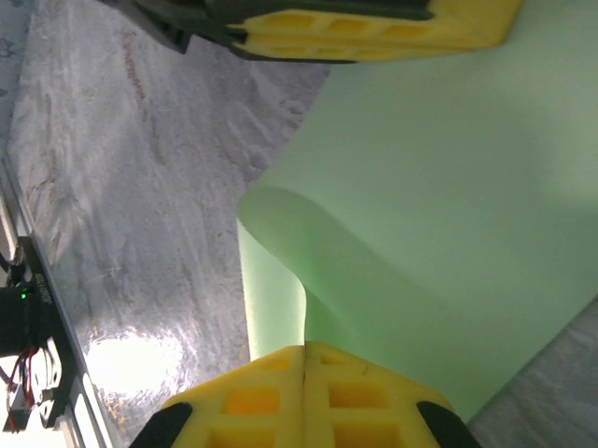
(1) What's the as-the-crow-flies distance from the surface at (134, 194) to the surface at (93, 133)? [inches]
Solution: 3.7
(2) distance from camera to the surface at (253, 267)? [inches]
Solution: 5.8
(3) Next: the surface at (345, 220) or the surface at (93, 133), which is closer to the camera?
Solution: surface at (345, 220)
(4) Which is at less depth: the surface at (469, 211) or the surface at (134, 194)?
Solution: surface at (469, 211)
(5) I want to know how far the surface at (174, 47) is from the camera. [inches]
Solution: 4.2
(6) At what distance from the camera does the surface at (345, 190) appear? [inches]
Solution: 4.7
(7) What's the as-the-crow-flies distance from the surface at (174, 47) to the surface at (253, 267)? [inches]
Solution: 3.2
